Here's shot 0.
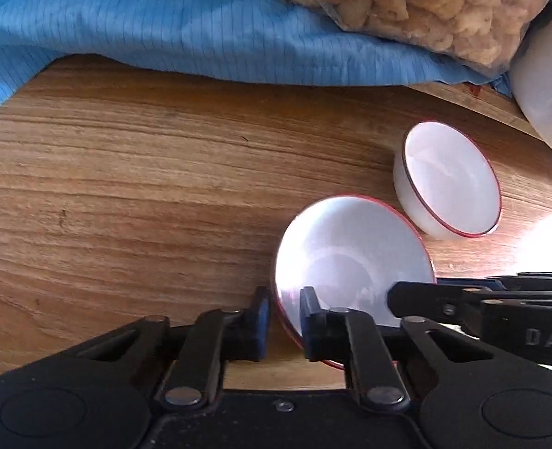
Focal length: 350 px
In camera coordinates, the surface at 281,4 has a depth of 6.7 in.
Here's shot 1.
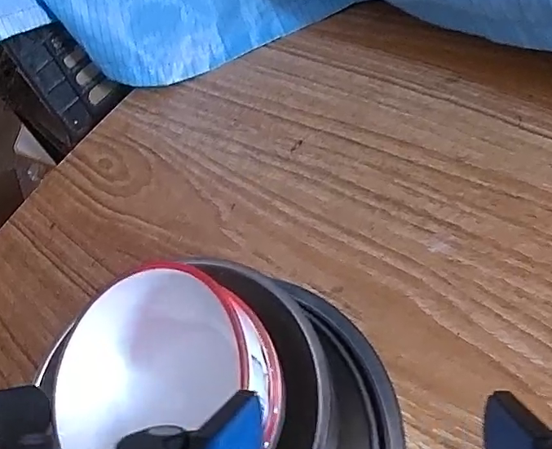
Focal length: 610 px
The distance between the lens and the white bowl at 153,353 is 7.3 in.
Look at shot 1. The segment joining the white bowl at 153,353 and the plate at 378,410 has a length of 3.0 in.
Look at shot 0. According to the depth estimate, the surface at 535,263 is 9.6 in from the camera.
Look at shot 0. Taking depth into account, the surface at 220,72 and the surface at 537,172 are 13.4 in apart.
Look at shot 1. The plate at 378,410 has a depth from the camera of 7.7 in.
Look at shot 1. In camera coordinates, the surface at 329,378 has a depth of 7.5 in.
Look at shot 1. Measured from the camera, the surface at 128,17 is 15.3 in away.
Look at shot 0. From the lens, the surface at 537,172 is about 11.7 in away.
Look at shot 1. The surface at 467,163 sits 11.4 in from the camera.
